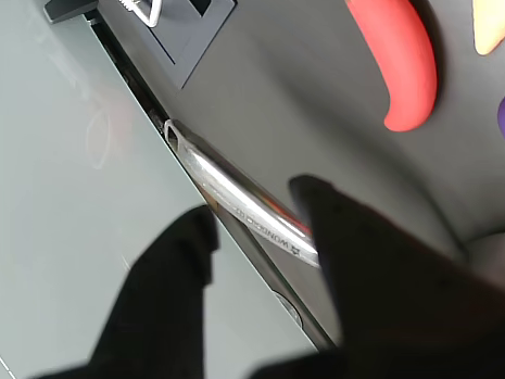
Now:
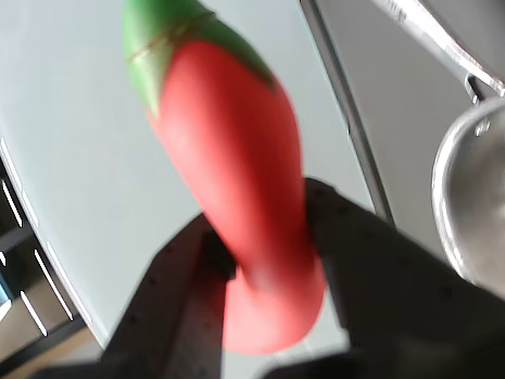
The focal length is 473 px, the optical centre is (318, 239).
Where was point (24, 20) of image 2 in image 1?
out of view
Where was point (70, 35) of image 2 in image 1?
[20, 301]
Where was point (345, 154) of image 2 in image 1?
[303, 344]
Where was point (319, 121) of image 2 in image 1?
[269, 322]
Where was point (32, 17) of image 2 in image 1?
out of view
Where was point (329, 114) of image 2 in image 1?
[276, 313]
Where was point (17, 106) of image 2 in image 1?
out of view
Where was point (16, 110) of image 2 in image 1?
out of view
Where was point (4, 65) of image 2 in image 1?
out of view
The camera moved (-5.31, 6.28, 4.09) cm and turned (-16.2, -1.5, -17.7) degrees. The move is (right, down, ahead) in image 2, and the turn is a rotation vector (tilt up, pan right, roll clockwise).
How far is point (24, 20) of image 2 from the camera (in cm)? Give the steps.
Same point in image 1: out of view, so can't triangulate
Depth by eye: about 38.3 cm
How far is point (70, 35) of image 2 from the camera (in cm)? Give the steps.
Same point in image 1: (20, 301)
Lens distortion: too large to triangulate
Depth by eye: about 41.8 cm
